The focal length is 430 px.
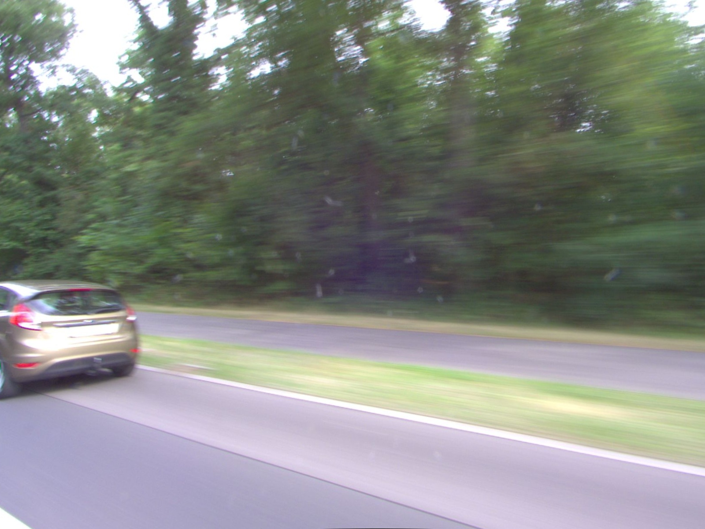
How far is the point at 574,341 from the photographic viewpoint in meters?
8.28

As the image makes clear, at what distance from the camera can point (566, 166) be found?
9812mm

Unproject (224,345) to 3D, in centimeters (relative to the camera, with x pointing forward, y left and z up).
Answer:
(916, 266, -163)

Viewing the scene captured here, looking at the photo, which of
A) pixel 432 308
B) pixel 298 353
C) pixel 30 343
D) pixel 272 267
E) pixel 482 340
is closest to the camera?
pixel 30 343

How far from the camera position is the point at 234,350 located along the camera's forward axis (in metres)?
8.52

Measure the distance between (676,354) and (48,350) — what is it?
9.19 metres

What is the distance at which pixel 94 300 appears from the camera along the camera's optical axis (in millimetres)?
6841

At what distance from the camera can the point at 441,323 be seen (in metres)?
11.1

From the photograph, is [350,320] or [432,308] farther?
[432,308]

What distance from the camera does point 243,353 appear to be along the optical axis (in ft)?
27.0

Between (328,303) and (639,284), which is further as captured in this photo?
(328,303)

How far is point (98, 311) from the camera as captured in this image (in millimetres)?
6677

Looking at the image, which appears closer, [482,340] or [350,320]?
[482,340]

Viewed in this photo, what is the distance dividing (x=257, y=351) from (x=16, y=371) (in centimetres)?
376

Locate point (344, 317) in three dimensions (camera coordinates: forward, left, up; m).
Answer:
(12.75, 0.21, -1.50)

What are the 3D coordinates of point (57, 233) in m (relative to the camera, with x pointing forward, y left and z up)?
(27.46, 17.97, 1.77)

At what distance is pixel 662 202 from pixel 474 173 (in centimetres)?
453

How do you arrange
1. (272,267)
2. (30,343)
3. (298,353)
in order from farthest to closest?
(272,267) → (298,353) → (30,343)

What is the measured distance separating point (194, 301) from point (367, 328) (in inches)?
402

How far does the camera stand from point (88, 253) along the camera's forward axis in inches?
997

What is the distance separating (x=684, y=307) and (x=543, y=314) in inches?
136

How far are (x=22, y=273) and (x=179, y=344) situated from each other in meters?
23.7

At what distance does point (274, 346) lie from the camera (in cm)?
887
